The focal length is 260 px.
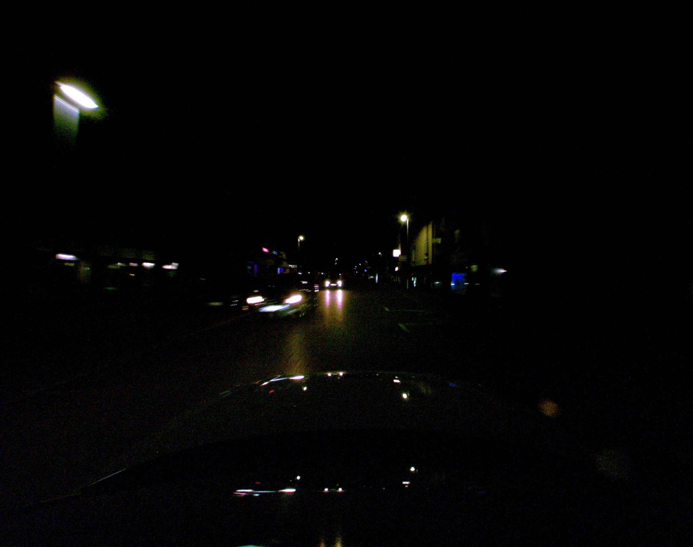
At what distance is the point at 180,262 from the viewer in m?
18.4

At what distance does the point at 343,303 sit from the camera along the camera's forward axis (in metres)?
13.9

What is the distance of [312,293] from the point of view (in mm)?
10826

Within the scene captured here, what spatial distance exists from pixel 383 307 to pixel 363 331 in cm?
493

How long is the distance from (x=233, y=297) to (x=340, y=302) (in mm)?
6120

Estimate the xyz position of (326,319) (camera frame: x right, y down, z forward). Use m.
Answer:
(-0.85, 1.63, 8.97)

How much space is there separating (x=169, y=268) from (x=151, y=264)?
5.21m

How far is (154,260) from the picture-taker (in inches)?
640

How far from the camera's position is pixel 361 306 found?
12.7 metres

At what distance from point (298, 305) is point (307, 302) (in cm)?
80

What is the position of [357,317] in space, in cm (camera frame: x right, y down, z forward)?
(20, 161, 925)

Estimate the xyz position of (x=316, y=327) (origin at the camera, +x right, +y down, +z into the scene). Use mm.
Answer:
(-1021, 1631, 7646)

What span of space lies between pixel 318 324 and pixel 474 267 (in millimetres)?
9331

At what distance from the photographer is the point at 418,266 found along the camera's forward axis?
23.9 meters

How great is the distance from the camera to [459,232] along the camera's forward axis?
51.4ft

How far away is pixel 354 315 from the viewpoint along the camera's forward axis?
9.87 m

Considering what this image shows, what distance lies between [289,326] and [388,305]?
5903 mm

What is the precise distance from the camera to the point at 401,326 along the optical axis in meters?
7.54
